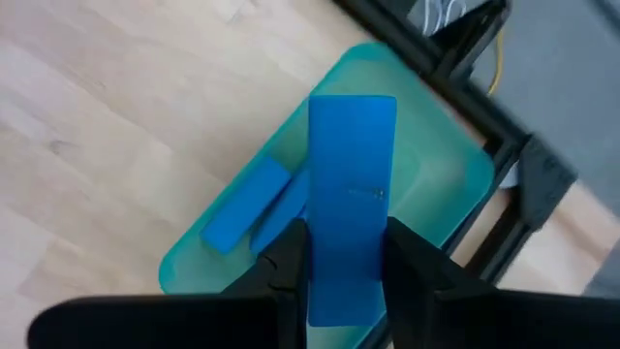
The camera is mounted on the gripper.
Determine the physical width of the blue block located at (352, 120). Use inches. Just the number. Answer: 0.8
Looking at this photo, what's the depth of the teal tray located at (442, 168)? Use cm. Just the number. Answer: 25.5
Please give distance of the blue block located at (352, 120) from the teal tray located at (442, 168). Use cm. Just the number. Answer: 20.6
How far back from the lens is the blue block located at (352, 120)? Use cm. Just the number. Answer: 7.3
